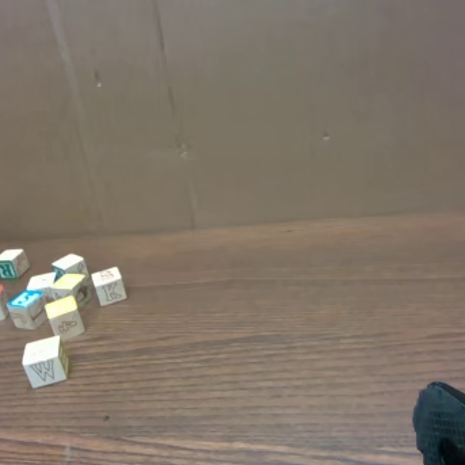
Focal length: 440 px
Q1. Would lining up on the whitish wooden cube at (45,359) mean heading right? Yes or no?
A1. No.

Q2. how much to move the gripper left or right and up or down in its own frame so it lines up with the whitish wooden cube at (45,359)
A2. Left 141 mm, down 179 mm.

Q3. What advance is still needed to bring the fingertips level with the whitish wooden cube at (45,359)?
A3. 230 mm.

